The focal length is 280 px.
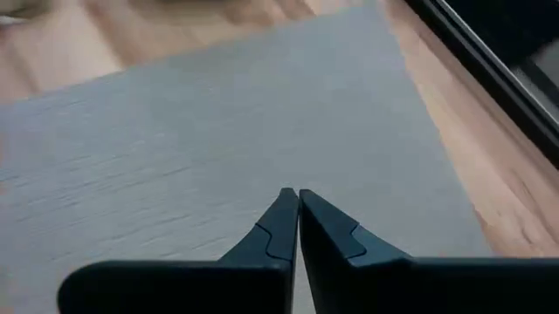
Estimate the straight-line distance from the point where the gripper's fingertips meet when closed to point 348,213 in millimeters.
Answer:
211

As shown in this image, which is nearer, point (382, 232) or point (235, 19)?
point (382, 232)

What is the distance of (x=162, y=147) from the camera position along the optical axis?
319mm

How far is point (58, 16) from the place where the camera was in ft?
1.144

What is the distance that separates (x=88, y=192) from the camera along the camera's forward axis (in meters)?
0.309

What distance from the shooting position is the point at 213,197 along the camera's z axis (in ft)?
1.012

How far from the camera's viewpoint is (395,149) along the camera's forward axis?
0.319 meters

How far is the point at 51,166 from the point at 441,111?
0.447 m

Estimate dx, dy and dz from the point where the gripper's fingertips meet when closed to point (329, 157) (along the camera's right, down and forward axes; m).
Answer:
(0.047, -0.019, 0.208)

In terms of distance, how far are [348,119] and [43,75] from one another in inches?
14.30

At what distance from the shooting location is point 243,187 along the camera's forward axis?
0.310 m

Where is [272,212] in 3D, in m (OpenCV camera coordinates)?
(-0.001, 0.016, 0.083)

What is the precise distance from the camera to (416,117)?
32.7 cm

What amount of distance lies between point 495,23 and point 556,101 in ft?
0.382

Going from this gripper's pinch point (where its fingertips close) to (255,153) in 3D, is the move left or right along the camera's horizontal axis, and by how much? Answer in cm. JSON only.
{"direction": "left", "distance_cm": 3.6}

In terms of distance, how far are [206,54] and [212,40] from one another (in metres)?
0.020

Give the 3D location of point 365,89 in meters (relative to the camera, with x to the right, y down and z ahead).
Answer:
(0.103, -0.080, 0.333)

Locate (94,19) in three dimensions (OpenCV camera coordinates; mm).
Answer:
(-227, -171, 349)

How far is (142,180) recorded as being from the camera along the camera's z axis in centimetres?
31.2

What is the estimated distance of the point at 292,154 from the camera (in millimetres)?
318

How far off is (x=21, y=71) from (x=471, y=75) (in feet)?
1.759

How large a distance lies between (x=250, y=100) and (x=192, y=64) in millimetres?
84

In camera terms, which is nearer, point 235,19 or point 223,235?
point 223,235

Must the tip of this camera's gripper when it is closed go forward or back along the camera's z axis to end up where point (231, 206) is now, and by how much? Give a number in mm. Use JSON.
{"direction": "forward", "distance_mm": 198}
